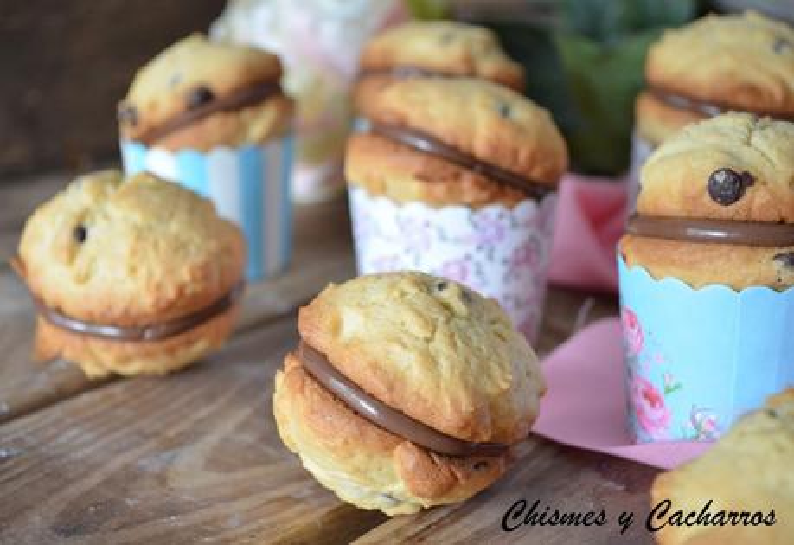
Question: I'd like to know the width of the golden brown cookie at pixel (416, 381). (in meters) Digits only.
Answer: 0.067

Question: Please compute the straight-line distance between the golden brown cookie at pixel (416, 381) and the chocolate filling at pixel (388, 412). (in meters) Digits only.
Answer: 0.010

Question: what depth is the cupcake liner at pixel (462, 246) at
(in meters) Digits only.
Answer: 0.516

Question: What size is the cupcake liner at pixel (462, 246) along its longest edge (meters)? Digits only.
Answer: 0.062

Question: Distance, the cupcake liner at pixel (462, 246) to the light blue baking cup at pixel (234, 191) (meters)? Digits only.
Answer: 0.101

Question: Looking at this picture, how long is the light blue baking cup at pixel (234, 191) (meters)? Digits only.
Answer: 0.066

Question: longest dimension the chocolate filling at pixel (388, 412)
(in meters) Digits only.
Answer: 0.055

